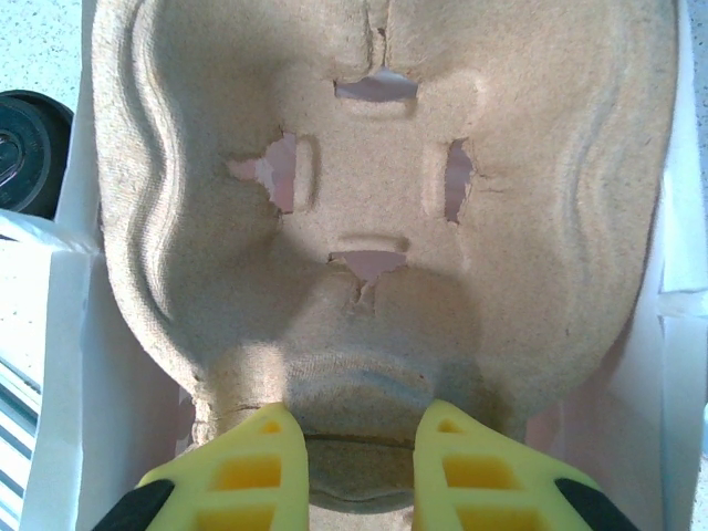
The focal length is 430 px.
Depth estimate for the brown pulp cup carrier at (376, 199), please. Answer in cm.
11.8 cm.
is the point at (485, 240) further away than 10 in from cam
No.
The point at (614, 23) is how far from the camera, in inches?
2.9 in.
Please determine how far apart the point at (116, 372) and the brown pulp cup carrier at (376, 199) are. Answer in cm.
7.7 cm.
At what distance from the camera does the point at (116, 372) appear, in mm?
100 mm.
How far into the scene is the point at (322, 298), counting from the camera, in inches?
4.2 in.
